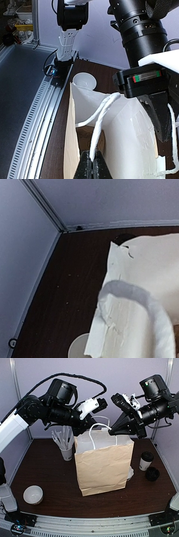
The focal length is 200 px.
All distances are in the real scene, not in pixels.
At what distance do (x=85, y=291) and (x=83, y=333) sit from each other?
5.56 inches

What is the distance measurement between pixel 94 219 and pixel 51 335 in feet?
1.653

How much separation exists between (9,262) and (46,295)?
182mm

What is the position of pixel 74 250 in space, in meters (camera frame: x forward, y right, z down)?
(0.774, -0.058, -0.070)

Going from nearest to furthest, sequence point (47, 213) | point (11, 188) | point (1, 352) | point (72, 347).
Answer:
point (72, 347)
point (1, 352)
point (11, 188)
point (47, 213)

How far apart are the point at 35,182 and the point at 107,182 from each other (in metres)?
0.291

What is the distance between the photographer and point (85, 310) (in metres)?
0.595

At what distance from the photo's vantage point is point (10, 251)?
674 millimetres

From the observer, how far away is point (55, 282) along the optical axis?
0.715 metres

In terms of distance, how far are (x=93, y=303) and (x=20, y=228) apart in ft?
1.300

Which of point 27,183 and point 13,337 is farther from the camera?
point 27,183

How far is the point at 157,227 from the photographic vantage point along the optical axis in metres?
0.675

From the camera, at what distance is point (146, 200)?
26.39 inches

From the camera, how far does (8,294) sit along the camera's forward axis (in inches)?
25.84

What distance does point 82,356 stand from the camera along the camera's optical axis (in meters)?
0.374

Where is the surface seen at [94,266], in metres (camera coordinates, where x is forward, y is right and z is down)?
(0.683, 0.017, -0.005)

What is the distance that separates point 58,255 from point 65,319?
0.293 meters

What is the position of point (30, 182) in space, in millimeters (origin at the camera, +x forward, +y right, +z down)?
(720, -234, -348)

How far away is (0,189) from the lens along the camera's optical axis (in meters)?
0.625

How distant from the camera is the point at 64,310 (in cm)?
62.7

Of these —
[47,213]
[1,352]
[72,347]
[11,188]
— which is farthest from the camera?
[47,213]

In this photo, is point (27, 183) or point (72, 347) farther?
point (27, 183)

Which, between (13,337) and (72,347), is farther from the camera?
(13,337)
